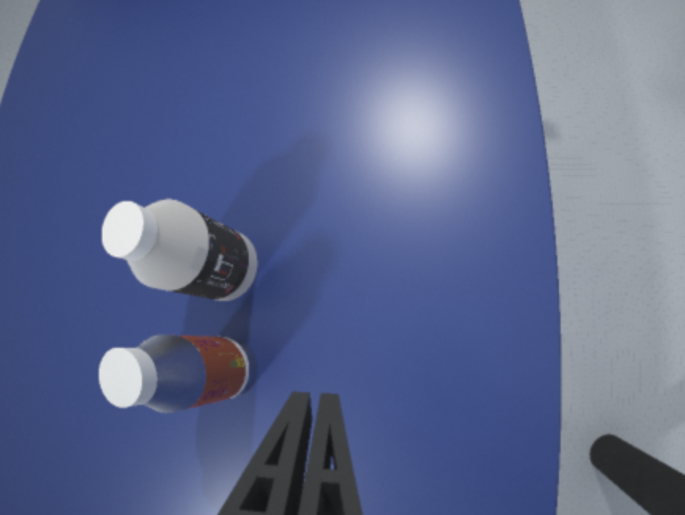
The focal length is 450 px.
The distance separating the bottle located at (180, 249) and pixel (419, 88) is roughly 214mm.
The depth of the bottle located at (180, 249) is 241mm.
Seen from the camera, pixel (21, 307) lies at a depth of 389mm.
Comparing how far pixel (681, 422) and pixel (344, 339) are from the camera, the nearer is pixel (344, 339).
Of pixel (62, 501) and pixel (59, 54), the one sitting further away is pixel (59, 54).
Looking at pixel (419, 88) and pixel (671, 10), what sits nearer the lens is pixel (419, 88).
